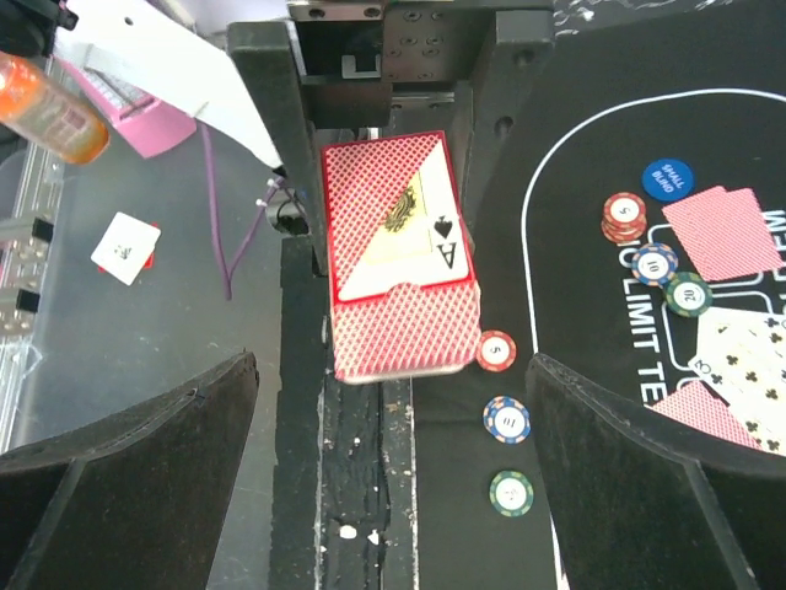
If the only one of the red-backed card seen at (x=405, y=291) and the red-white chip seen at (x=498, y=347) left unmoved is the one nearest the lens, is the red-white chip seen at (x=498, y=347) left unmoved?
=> No
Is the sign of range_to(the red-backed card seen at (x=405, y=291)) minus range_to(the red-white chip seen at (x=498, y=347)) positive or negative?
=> Negative
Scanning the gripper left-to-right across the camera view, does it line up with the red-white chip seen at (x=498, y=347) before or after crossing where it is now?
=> After
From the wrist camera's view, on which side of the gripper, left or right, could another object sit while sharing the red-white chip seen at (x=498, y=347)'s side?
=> Right
